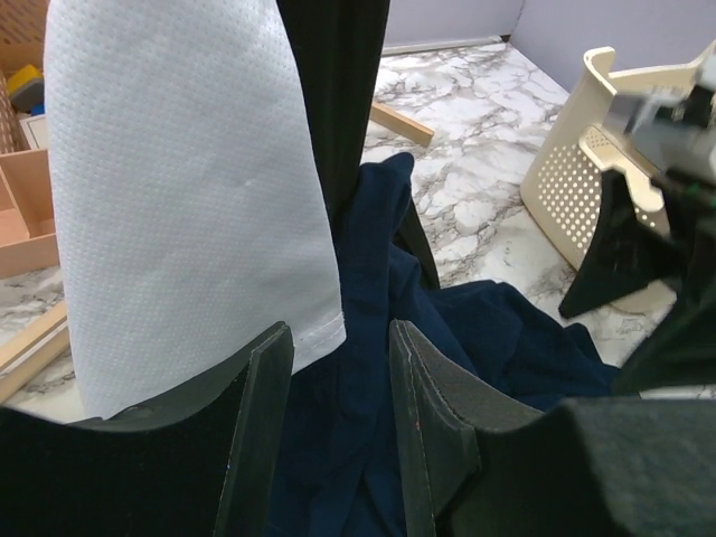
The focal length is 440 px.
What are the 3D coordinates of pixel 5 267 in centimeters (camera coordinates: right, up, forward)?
(-33.6, 0.6, 40.7)

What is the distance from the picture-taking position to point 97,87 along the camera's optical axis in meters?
0.106

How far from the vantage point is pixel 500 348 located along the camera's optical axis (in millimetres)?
367

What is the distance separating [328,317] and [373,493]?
19.9cm

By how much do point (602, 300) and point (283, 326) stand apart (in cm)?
30.7

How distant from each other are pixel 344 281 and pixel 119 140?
149 millimetres

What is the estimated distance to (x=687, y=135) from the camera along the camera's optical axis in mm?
243

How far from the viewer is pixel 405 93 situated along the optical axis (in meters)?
0.725

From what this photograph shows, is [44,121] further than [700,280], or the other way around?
[44,121]

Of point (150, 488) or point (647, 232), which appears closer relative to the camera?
point (150, 488)

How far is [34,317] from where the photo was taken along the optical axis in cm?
39.8

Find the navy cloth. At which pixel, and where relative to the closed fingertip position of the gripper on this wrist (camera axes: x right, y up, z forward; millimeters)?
[470,324], offset (102, -26, 236)

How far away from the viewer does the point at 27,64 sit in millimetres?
560

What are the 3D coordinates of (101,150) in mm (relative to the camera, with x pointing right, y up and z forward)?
(-68, 32, 112)

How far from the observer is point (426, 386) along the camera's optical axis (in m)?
0.087

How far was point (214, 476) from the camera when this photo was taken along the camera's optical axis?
0.069 m

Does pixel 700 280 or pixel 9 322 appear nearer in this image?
pixel 700 280

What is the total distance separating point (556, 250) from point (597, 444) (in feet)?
1.937
